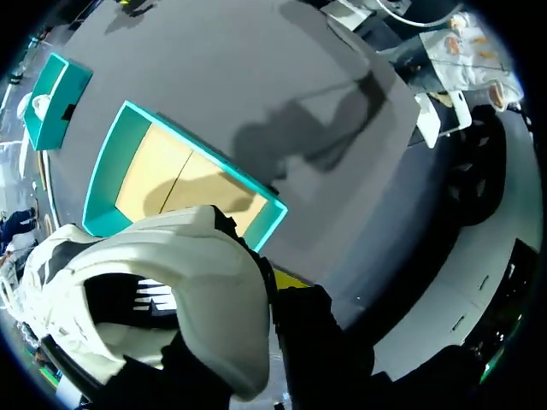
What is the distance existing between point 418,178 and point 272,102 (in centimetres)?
181.4

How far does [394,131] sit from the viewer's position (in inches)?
17.16

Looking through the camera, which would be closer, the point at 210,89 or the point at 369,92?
the point at 210,89

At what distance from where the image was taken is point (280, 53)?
13.96 inches

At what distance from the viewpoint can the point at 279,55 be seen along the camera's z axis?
1.168 feet

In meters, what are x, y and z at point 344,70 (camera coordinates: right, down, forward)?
(0.226, -0.384, 0.380)

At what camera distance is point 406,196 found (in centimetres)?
136.7

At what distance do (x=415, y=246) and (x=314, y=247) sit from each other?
1.98 meters

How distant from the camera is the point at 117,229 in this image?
0.34m

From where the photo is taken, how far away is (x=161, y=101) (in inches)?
13.76

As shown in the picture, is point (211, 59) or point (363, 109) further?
point (363, 109)

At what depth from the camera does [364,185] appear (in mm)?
462

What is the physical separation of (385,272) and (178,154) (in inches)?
81.95

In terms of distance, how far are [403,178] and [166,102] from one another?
181.4 centimetres

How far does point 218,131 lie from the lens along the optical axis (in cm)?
38.9

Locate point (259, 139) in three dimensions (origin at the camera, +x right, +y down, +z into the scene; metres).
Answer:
(-0.016, -0.149, 0.404)

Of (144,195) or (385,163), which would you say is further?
(385,163)
